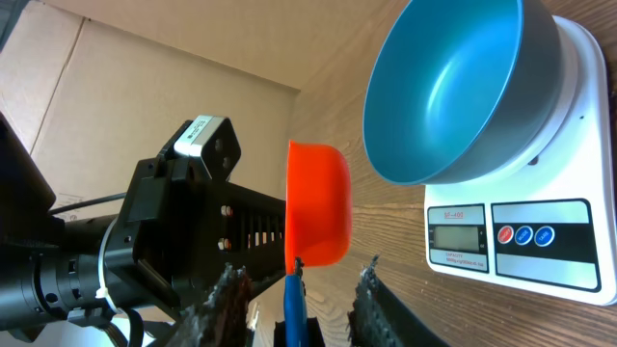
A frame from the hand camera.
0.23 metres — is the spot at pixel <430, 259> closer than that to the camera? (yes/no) No
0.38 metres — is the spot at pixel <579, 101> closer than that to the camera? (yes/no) Yes
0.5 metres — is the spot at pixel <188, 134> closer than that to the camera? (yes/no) Yes
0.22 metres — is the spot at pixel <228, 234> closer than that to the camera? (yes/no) Yes
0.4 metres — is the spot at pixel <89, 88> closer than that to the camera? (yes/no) No
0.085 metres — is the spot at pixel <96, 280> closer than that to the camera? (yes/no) No
